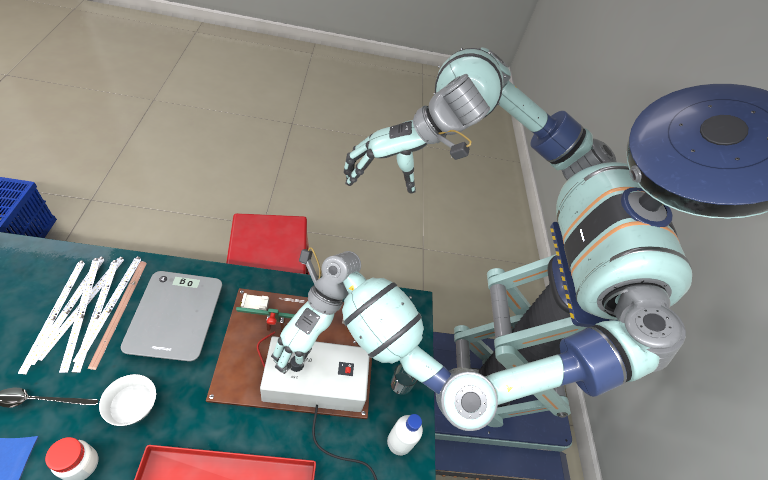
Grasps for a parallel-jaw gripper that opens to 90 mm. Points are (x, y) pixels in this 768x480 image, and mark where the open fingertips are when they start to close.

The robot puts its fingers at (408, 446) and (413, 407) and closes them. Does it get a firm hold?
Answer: Yes

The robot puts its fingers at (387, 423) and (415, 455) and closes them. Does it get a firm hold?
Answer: No

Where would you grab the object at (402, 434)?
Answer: [[392, 420], [430, 430]]

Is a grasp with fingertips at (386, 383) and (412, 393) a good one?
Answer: Yes

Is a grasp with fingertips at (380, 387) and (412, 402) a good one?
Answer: No

